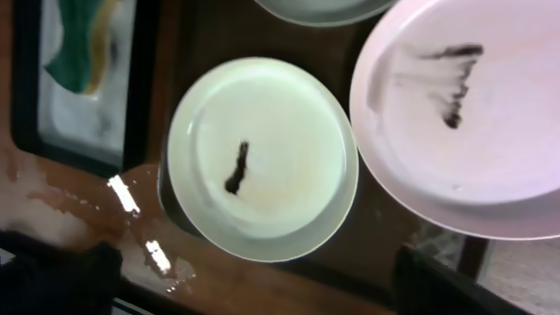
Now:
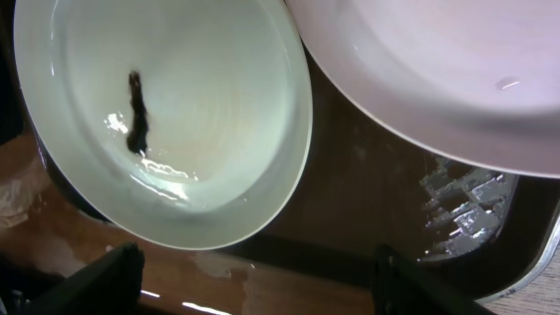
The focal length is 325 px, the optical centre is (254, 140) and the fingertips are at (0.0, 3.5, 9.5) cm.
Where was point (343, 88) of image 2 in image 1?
[376, 175]
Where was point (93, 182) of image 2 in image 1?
[194, 206]
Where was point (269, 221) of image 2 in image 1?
[313, 250]
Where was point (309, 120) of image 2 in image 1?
[354, 189]
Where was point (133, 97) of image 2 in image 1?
[239, 156]
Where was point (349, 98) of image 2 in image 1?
[378, 181]
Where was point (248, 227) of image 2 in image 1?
[299, 251]
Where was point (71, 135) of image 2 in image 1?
[185, 172]
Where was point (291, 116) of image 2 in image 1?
[340, 187]
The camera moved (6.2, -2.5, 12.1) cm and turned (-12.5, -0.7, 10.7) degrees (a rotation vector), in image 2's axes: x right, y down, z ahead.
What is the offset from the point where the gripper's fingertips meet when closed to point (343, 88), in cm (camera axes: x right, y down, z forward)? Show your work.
Match in image 1: (376, 175)
Lens distortion: small, but the parallax is too slight for a reliable depth
Depth by eye ≈ 14.4 cm
Right of the camera = (x - centre x) · depth / focal length = (343 - 254) · 14.4 / 325 = 3.9 cm
Down from the camera = (y - centre y) · depth / focal length = (88 - 140) · 14.4 / 325 = -2.3 cm
Offset = (right, down, depth) - fingertips = (3.9, -2.3, 14.4) - (0.0, 3.5, 9.5) = (3.9, -5.8, 4.9) cm
Between the fingers? no
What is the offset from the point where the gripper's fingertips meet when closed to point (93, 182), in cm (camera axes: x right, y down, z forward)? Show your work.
Match in image 1: (194, 206)
Lens distortion: small
Without the rotation = (194, 206) rotated by (12.5, 0.7, -10.7) degrees = (206, 144)
Shift in x = 206 - 93 = 113 px
Pixels from centre = 206 - 254 = -48 px
Depth = (focal length · move right - pixels from centre · move ahead) / shift = (325 · 6.2 - (-48) · 12.1) / 113 = (2015 - (-580.8)) / 113 = 2595.8 / 113 = 23.0 cm
Right of the camera = (x - centre x) · depth / focal length = (93 - 254) · 23.0 / 325 = -11.4 cm
Down from the camera = (y - centre y) · depth / focal length = (182 - 140) · 23.0 / 325 = 3.0 cm
Offset = (right, down, depth) - fingertips = (-11.4, 3.0, 23.0) - (0.0, 3.5, 9.5) = (-11.4, -0.5, 13.5) cm
Between the fingers? no
